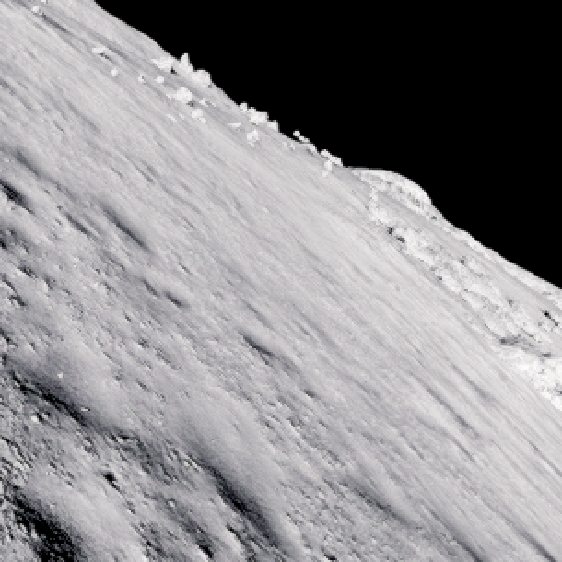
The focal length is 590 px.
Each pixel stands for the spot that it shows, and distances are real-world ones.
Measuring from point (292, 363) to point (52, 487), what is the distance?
5.06 m

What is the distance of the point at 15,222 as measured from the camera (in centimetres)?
575

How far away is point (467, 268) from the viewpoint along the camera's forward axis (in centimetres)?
2412

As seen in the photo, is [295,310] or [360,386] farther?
[295,310]

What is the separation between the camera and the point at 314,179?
22.6 meters

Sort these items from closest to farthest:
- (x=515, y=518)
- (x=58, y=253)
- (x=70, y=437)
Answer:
1. (x=70, y=437)
2. (x=58, y=253)
3. (x=515, y=518)

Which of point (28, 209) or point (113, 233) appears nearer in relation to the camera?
point (28, 209)

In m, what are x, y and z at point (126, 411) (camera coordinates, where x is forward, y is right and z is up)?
(4.76, -1.23, -0.99)

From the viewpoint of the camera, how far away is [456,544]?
774cm

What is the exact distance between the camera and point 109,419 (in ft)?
14.8

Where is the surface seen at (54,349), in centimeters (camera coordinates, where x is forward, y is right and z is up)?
(465, -180, -52)

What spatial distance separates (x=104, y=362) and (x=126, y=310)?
1.10 metres

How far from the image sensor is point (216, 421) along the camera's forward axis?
18.8ft

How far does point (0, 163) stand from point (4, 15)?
9.43 metres

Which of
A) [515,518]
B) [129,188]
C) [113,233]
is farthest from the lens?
[515,518]

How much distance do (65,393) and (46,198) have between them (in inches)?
130

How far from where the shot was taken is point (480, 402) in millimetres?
14580

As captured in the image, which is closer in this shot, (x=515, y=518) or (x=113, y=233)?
(x=113, y=233)

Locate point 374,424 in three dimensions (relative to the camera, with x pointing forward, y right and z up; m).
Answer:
(8.96, 1.23, -1.89)

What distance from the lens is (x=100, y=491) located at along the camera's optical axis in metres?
3.90

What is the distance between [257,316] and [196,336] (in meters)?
2.15

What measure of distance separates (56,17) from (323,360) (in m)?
16.4

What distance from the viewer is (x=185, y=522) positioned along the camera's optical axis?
432 centimetres
